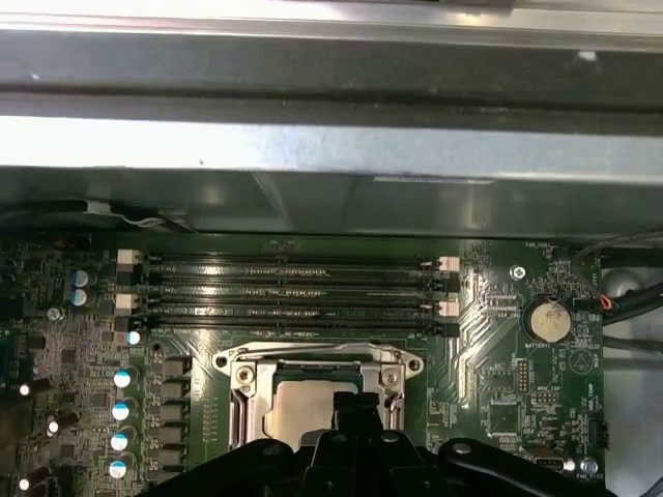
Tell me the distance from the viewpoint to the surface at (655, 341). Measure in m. about 0.221m
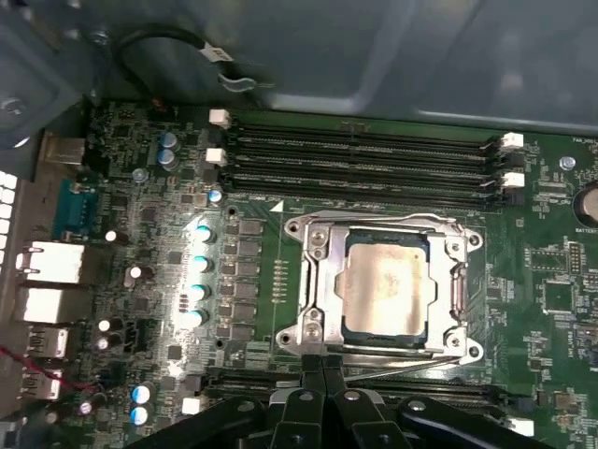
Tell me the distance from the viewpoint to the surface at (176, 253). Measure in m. about 0.186m
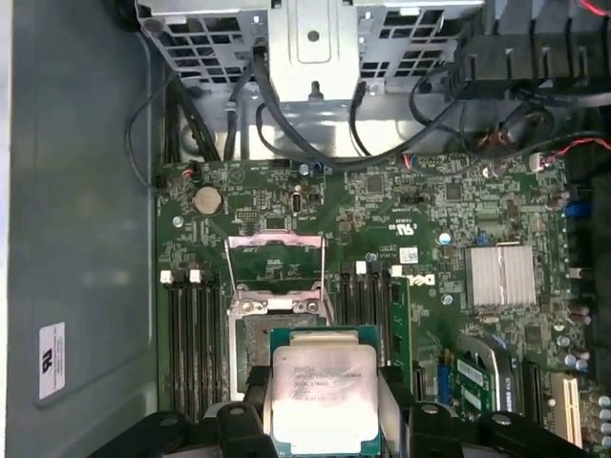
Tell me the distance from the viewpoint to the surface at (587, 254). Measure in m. about 0.265m
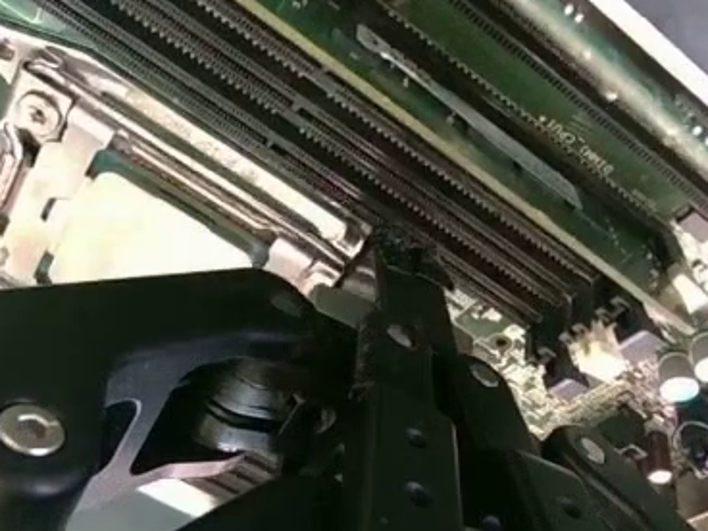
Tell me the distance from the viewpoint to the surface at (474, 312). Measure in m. about 0.178m
